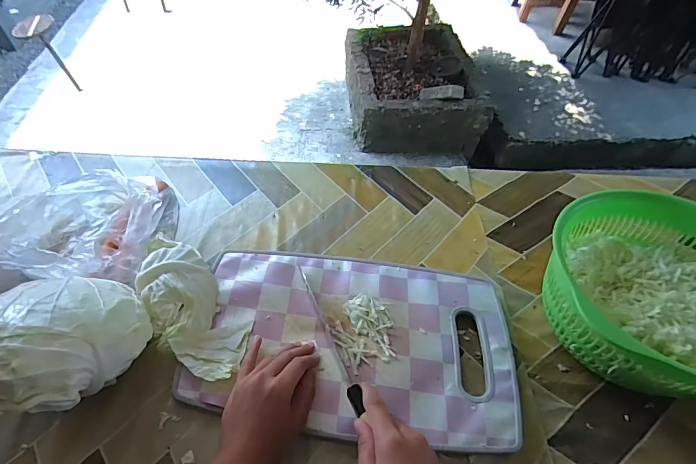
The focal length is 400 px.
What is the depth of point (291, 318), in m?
0.448
